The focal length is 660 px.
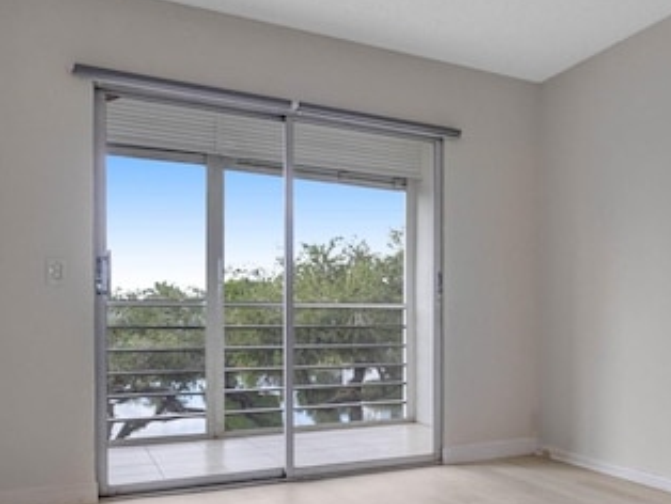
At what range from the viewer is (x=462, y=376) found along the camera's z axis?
14.0 ft

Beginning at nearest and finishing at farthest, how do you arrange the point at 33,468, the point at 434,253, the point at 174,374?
the point at 33,468 < the point at 434,253 < the point at 174,374

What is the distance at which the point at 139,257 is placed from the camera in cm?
494

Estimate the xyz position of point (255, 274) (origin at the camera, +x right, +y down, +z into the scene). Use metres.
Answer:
(-0.57, 0.19, 5.15)

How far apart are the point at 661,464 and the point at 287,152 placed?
2.83 meters

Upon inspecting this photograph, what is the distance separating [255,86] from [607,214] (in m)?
2.20

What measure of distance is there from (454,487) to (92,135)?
2.66 metres

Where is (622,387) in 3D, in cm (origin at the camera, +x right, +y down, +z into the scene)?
(171, 81, 364)

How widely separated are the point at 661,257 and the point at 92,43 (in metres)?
3.19

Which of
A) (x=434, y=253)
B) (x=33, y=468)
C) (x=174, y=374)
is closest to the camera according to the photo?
(x=33, y=468)

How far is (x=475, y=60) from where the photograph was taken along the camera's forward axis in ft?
14.4

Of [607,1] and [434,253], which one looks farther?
[434,253]

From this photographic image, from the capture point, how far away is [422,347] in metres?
4.83

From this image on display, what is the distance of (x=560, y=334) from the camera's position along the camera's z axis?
167 inches

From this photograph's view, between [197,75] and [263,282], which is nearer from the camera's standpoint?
[197,75]

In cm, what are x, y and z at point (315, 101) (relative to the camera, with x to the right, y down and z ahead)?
(-9, -87, 410)

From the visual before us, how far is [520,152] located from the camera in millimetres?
4595

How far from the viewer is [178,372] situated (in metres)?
5.15

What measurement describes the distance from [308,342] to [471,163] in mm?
1641

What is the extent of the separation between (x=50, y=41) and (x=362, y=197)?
201 cm

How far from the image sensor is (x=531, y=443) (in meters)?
4.38

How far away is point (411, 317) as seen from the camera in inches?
194

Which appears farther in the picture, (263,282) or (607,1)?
(263,282)
